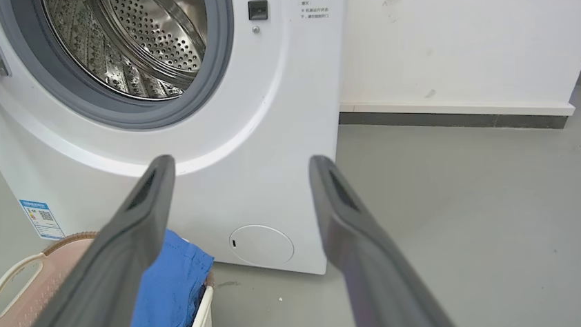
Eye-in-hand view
Question: From where this photo was taken, how far away is the perforated steel drum seen at (x=128, y=4)? Tell me briefly.
Answer: It's 73.2 centimetres away.

Question: From where this photo was taken, how far away is the point at (x=547, y=297)? Tell me briefly.
Answer: It's 64.8 centimetres away.

Question: From where this photo was taken, how far away is the point at (x=441, y=34)? Tell me briefly.
Answer: It's 94.6 centimetres away.

Question: From where this photo was taken, how far away is the grey gasket seen at (x=27, y=57)? Tell me briefly.
Answer: It's 44.6 centimetres away.

Question: From where this photo was taken, how far away is the point at (x=259, y=195)? Tell me briefly.
Answer: It's 53.5 centimetres away.

